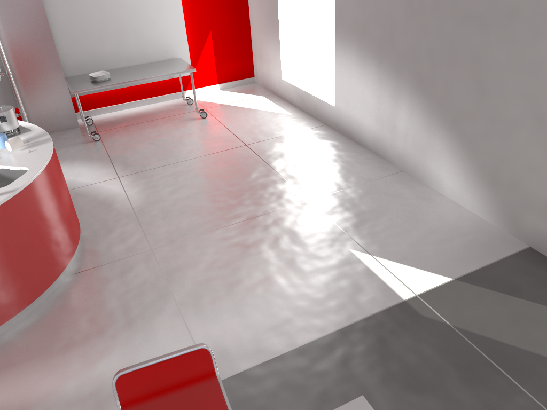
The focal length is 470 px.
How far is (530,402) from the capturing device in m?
2.53

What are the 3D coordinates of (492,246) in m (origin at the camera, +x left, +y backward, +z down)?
(-1.71, -3.69, 0.32)

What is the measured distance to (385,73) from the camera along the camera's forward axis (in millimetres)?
4653

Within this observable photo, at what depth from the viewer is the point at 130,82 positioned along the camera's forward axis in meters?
5.82

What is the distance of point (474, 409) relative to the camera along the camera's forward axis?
8.27 ft

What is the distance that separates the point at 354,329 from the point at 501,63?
2.18 metres

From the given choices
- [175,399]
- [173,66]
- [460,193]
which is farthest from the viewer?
[173,66]

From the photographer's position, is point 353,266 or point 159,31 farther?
point 159,31

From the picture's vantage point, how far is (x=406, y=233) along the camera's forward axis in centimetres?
391

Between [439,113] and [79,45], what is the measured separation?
4572mm

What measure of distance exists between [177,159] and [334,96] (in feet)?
6.54

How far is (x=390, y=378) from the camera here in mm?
2715

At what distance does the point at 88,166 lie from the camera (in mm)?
5395

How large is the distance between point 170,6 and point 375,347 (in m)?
5.33

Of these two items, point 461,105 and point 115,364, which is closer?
point 115,364

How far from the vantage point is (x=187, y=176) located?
5.01 metres

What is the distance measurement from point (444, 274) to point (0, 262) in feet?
9.93

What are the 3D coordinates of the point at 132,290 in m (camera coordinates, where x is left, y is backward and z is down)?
(1.04, -3.51, 0.63)

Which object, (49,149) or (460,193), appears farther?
(460,193)

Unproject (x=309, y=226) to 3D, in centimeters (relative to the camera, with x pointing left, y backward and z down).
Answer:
(-31, -408, 19)

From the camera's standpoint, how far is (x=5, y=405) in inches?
107

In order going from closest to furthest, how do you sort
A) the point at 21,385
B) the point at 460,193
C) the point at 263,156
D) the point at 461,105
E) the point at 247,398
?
the point at 247,398
the point at 21,385
the point at 461,105
the point at 460,193
the point at 263,156

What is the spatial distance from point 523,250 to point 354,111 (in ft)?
7.94
